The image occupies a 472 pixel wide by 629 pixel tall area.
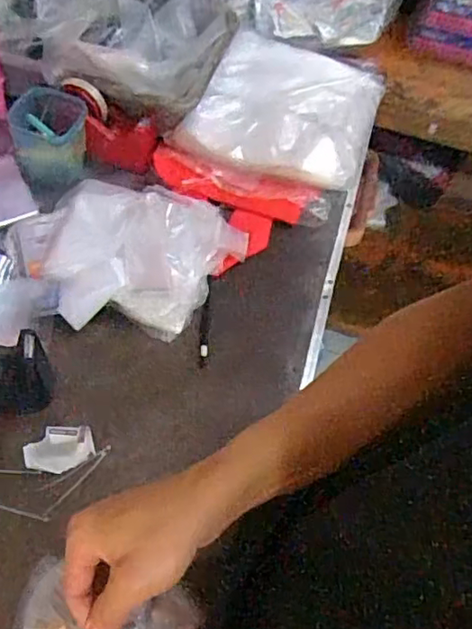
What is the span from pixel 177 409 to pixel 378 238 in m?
1.275

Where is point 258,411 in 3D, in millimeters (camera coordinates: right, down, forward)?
(23, 123, 744)

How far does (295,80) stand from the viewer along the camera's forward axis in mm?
1055

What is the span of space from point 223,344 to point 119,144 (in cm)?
36.0

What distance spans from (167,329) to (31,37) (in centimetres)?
56.1

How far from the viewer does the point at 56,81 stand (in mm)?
896

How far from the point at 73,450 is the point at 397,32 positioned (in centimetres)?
99.3

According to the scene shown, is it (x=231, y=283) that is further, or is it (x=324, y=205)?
(x=324, y=205)

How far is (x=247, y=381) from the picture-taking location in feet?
2.471

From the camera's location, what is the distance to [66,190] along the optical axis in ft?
2.803

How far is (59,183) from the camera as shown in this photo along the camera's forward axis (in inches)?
33.67

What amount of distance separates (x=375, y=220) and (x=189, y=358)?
122.5 centimetres

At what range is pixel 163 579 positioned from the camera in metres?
0.366

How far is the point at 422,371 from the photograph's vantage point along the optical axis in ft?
1.580

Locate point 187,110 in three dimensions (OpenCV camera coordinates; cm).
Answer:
(-8.2, -31.5, 94.1)

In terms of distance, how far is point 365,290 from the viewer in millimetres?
1833

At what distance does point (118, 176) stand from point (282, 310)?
323 mm

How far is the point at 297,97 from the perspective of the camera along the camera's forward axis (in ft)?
3.337

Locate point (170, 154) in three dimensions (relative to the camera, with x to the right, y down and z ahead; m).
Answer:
(-0.106, -0.242, 0.916)
